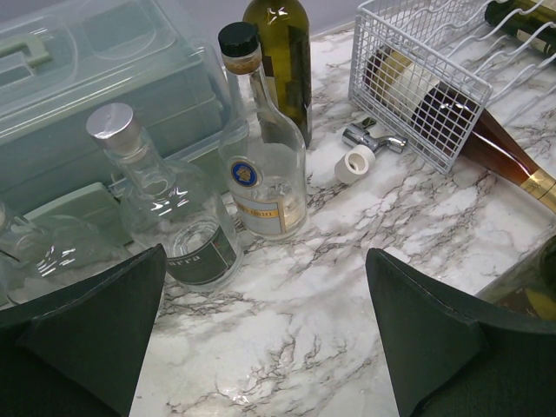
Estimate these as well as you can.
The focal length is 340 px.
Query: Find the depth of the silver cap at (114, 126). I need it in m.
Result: Somewhere near 0.225 m.
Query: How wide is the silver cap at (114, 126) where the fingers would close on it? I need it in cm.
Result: That'd be about 3.0 cm.
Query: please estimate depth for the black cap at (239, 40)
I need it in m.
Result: Estimated at 0.236 m.
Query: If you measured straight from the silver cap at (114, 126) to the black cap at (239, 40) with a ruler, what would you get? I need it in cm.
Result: Straight line: 10.4 cm.
